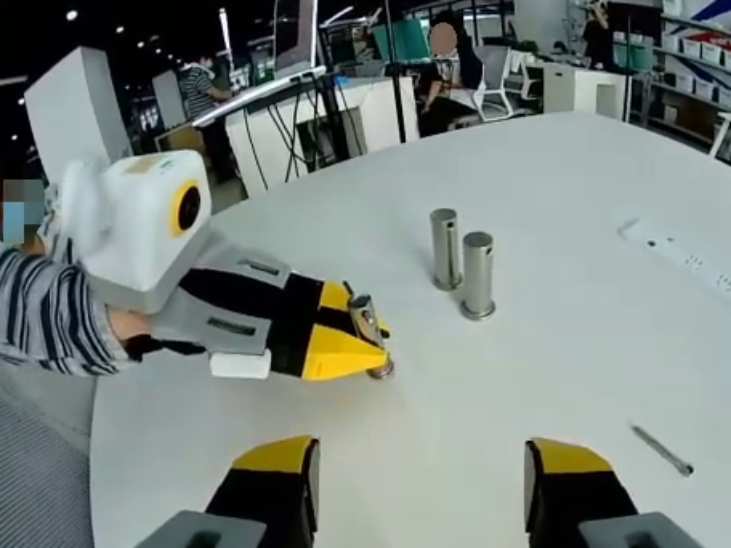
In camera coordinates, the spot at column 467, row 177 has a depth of 0.450 meters.
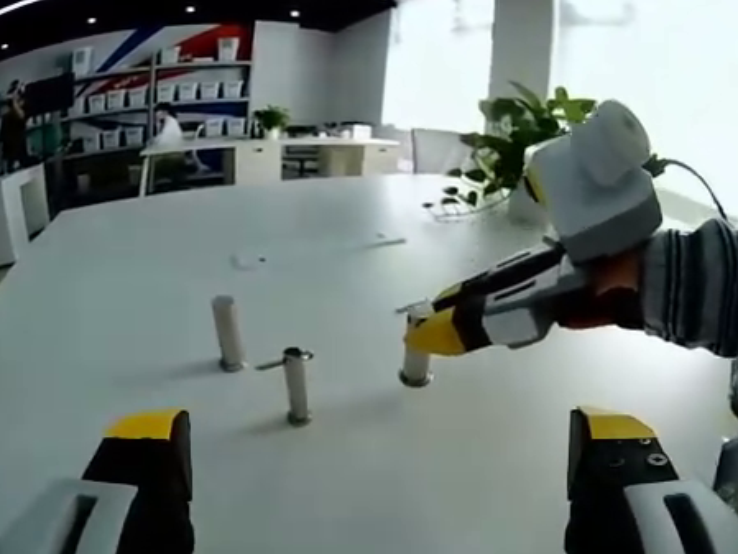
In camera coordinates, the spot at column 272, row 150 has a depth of 2.731 meters.
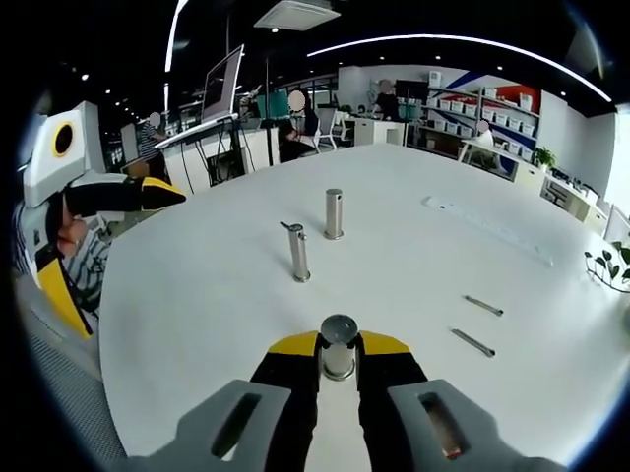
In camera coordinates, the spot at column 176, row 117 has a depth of 2.886 meters.
